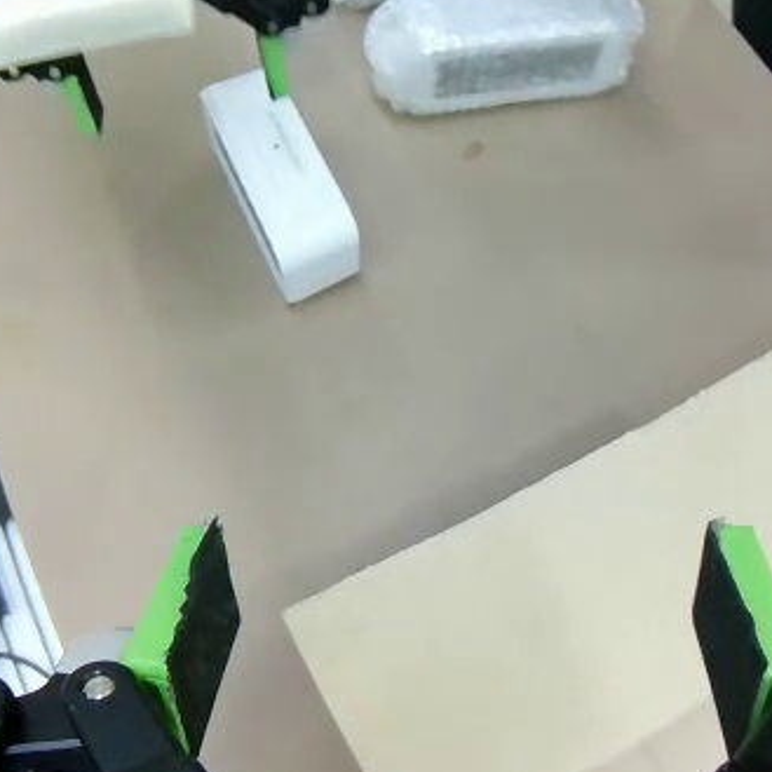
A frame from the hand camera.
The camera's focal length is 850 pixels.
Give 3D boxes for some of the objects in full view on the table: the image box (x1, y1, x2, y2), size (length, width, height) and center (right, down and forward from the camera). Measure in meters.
- white plastic box: [202, 70, 361, 303], [0.130, 0.052, 0.071], [-0.063, -0.112, 0.490] m

